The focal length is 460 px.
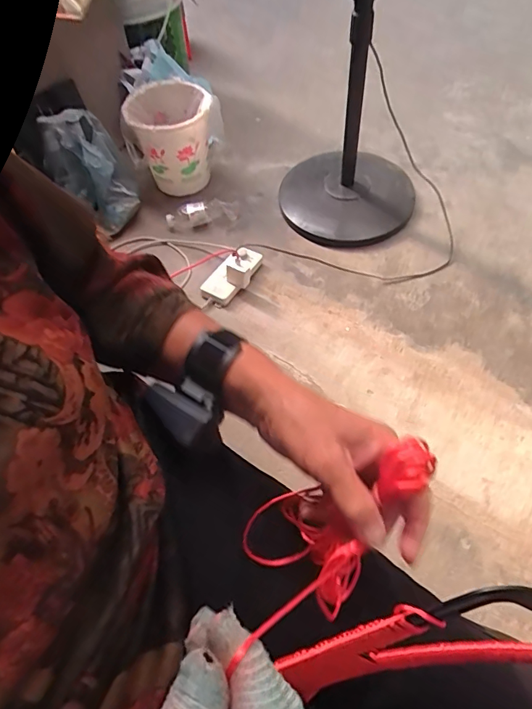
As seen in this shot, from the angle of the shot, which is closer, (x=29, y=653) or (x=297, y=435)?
(x=29, y=653)

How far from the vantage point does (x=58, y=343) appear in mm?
266

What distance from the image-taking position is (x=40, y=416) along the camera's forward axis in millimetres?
233

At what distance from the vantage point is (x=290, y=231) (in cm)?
130.1

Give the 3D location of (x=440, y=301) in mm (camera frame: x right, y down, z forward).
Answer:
(443, -134, 1154)

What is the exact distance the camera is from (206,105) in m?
1.26

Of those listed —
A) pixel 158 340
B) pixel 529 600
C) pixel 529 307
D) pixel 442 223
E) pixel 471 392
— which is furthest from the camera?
pixel 442 223

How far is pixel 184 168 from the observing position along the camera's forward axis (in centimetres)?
131.4

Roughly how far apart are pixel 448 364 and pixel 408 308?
0.18m

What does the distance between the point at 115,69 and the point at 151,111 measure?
15.3 cm

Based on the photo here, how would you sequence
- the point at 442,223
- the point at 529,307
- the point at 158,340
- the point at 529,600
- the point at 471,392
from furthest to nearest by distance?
the point at 442,223 → the point at 529,307 → the point at 471,392 → the point at 158,340 → the point at 529,600

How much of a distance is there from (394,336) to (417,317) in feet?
0.24

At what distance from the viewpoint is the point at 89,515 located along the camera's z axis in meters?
0.25

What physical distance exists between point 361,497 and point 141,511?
5.31 inches

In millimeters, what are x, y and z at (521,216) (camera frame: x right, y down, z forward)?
(750, -407, 1339)

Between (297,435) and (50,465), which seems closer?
(50,465)

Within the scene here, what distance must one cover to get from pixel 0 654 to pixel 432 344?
0.98m

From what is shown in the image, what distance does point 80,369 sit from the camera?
0.887 ft

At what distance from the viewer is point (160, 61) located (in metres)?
1.42

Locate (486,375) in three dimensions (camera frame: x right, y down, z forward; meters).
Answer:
(0.480, 0.045, 0.991)

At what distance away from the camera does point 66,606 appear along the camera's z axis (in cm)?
22.3

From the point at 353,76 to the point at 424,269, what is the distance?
18.90 inches

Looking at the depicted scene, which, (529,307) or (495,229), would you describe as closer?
(529,307)
